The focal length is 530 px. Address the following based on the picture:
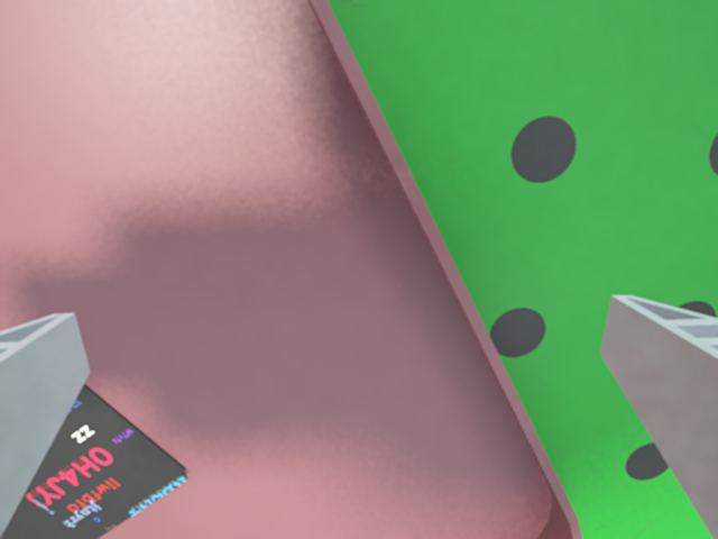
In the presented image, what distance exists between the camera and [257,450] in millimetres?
136

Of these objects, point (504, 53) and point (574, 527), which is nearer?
point (504, 53)

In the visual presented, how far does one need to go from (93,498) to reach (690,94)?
0.171m

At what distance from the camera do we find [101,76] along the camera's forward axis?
0.320 feet

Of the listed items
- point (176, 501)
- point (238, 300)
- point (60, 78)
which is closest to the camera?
point (60, 78)

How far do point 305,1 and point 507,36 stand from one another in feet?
0.131

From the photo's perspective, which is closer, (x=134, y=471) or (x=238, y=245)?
(x=238, y=245)

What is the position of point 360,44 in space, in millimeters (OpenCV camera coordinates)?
(0, -44, 102)

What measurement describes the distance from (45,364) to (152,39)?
2.33 inches

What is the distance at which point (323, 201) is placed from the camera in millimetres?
111

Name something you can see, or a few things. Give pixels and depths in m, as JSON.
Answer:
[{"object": "tray", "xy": [255, 276], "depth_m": 0.116}]

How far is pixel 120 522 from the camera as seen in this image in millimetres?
140

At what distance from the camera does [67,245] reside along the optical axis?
110 millimetres

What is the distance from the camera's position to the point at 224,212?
0.110 meters

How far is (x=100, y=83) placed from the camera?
0.321 feet

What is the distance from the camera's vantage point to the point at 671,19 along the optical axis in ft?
0.345

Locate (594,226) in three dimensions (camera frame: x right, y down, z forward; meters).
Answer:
(0.054, -0.010, 0.122)

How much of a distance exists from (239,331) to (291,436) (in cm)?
3.3
